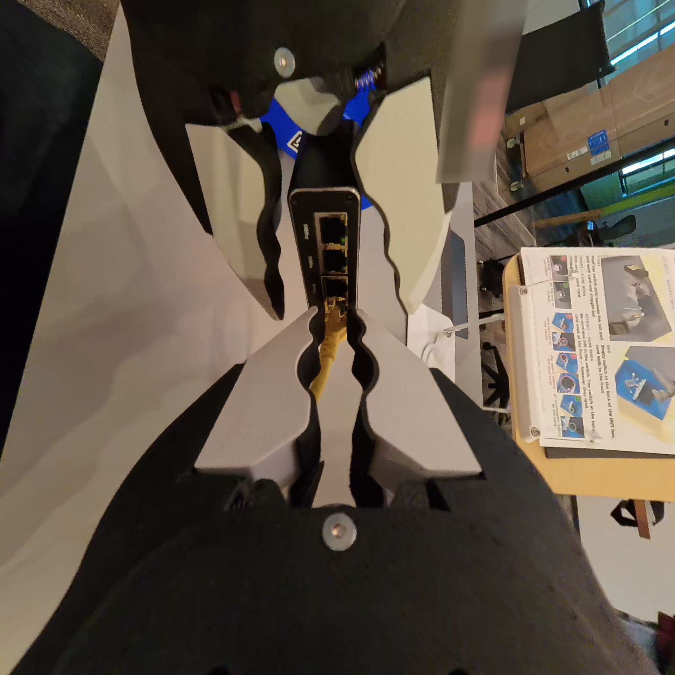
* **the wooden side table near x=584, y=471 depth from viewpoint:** 36.7 cm
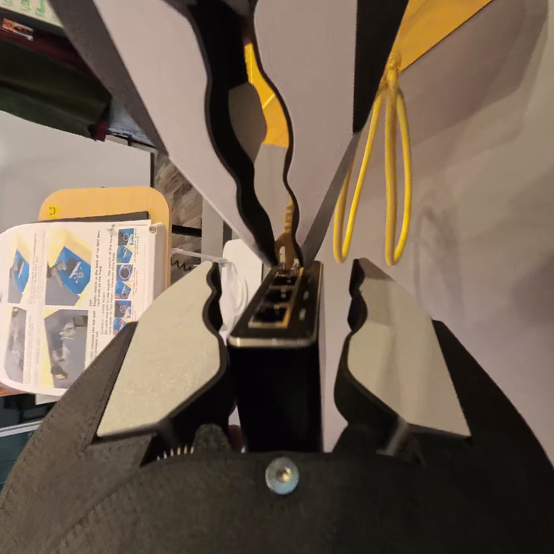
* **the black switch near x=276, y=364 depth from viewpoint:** 7.8 cm
